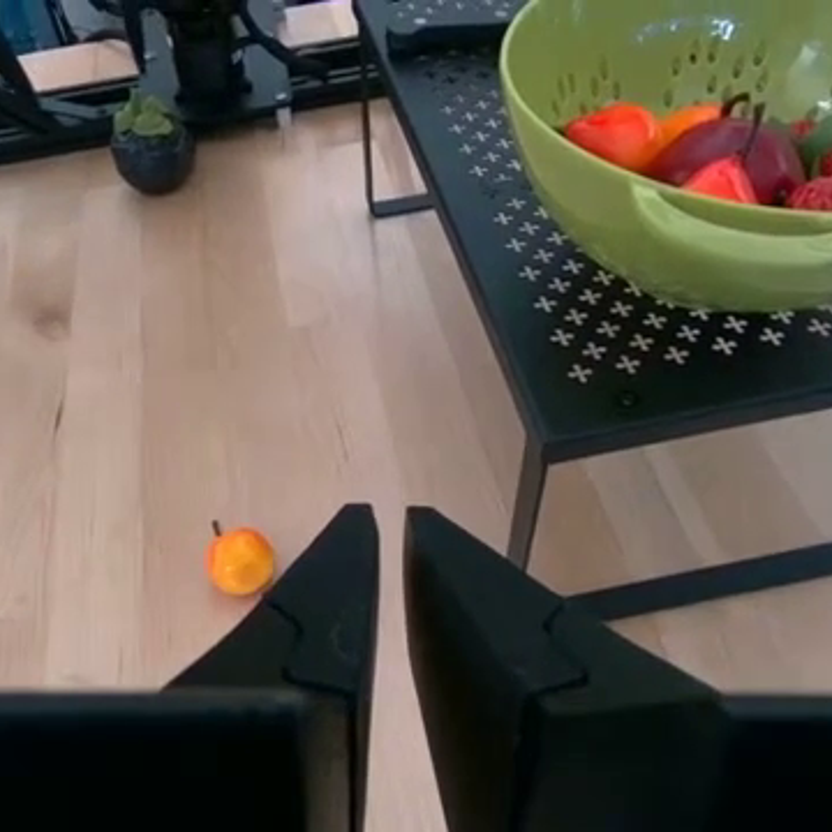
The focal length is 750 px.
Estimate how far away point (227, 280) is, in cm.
50.9
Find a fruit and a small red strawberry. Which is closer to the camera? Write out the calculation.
Fruit: at (239, 555), depth: about 35.2 cm
Small red strawberry: at (823, 195), depth: about 19.6 cm
Compare the depths: 19.6 < 35.2
Answer: small red strawberry
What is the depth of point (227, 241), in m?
0.535
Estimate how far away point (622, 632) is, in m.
0.339
